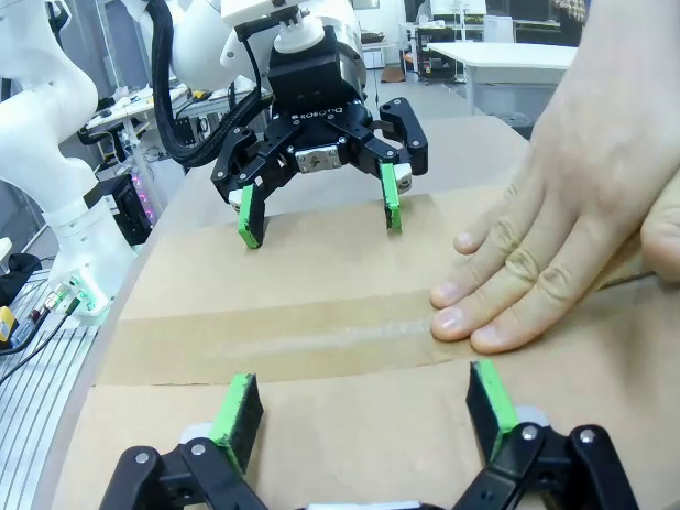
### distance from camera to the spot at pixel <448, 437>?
13 centimetres

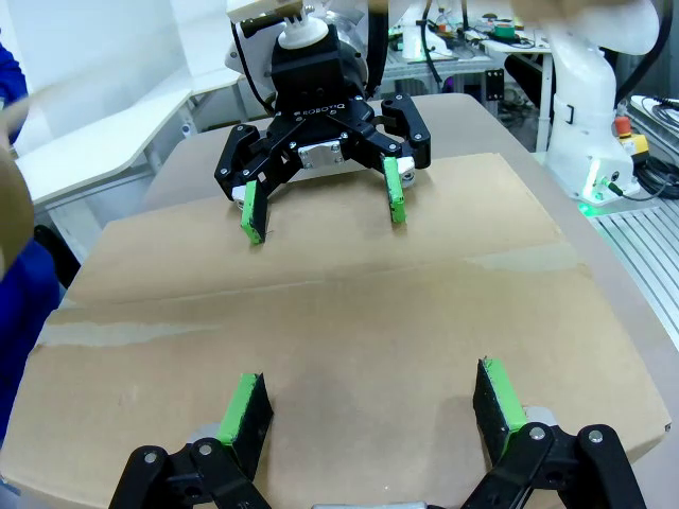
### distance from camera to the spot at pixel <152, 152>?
94 centimetres

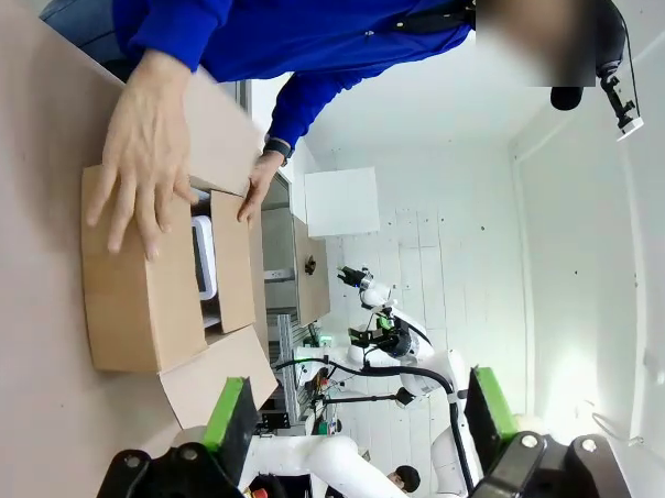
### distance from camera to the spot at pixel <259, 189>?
79 centimetres

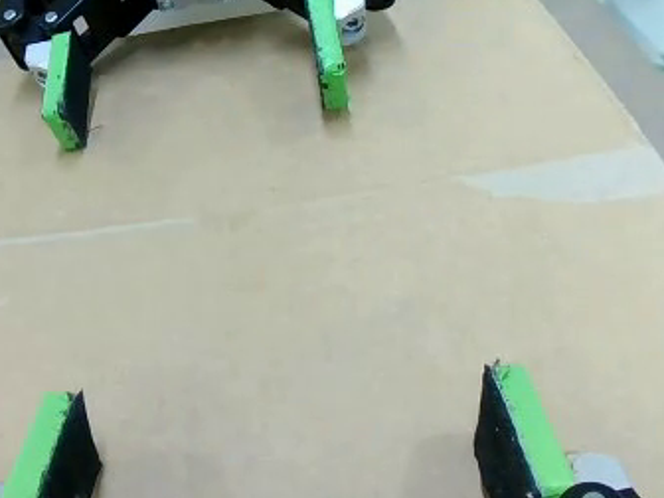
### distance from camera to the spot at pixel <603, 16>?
47 centimetres

